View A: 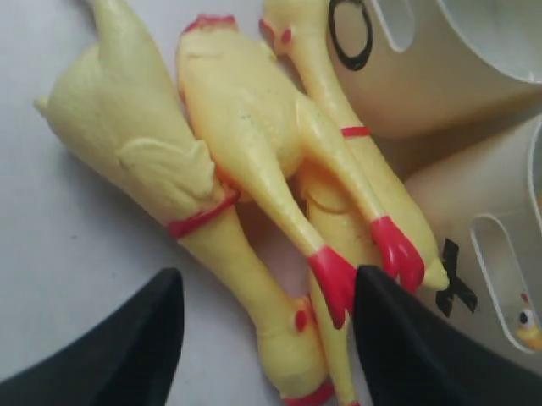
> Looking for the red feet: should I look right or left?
Right
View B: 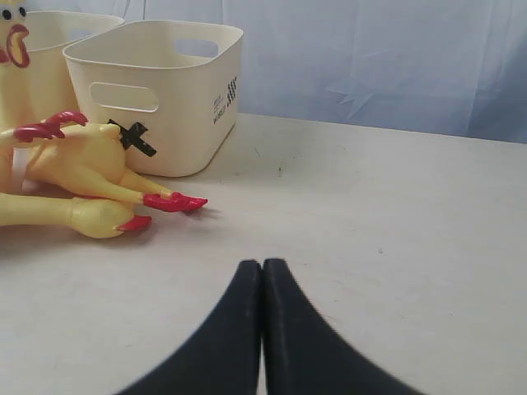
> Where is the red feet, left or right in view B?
Left
